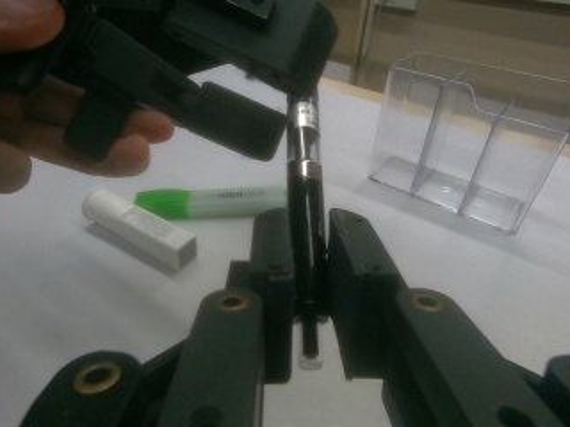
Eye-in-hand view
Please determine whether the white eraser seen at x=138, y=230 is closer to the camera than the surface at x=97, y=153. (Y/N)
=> N
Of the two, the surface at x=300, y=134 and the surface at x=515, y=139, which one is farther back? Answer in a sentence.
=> Of the surface at x=300, y=134 and the surface at x=515, y=139, the more remote from the camera is the surface at x=515, y=139.
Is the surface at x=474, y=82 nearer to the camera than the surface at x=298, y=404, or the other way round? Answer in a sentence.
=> Of the surface at x=298, y=404 and the surface at x=474, y=82, the one in front from the camera's view is the surface at x=298, y=404.
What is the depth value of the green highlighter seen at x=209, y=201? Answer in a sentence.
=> Looking through the camera, the green highlighter seen at x=209, y=201 is about 29.3 cm away.
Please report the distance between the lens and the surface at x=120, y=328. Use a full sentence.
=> The camera's distance to the surface at x=120, y=328 comes out to 21.2 cm.
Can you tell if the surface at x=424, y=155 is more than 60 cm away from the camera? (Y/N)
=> N
